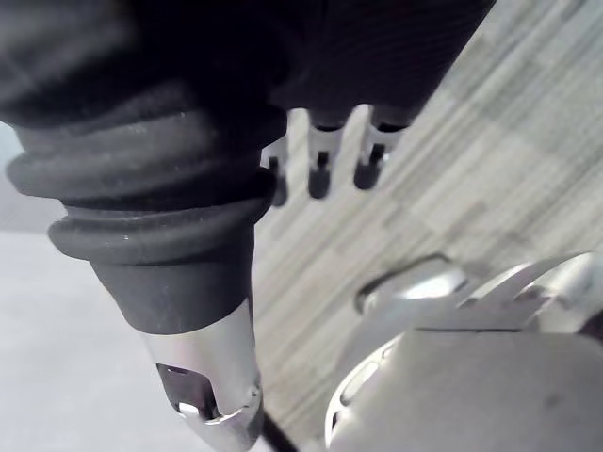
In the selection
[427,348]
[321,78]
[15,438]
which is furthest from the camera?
[15,438]

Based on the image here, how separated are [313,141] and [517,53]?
0.658 meters

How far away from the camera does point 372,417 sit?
0.592 ft

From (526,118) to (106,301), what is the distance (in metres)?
0.971

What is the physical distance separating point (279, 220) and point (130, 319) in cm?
66.0

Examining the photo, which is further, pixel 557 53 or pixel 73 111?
pixel 557 53

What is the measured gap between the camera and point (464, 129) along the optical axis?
1.885ft

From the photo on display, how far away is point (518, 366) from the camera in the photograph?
0.162 m

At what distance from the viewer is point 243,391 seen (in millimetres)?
85

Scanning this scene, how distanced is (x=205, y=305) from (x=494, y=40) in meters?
0.771

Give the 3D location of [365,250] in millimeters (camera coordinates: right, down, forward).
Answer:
(160, 31, 636)

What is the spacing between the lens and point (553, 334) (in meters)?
0.180

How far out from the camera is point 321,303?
66.8 centimetres

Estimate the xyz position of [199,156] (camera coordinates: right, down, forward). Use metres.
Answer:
(-0.016, -0.014, 0.050)

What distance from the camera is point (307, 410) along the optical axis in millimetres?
671

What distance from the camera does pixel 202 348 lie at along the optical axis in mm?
71

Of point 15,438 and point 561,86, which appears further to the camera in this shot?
point 561,86

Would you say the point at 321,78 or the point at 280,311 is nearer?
the point at 321,78

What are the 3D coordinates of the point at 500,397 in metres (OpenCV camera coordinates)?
(0.113, 0.087, 0.153)

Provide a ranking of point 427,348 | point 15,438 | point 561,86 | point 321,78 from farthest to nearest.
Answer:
point 561,86
point 15,438
point 427,348
point 321,78

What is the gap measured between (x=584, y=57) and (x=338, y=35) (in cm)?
74.0

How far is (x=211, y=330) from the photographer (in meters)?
0.070

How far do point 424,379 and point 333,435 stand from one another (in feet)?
0.231
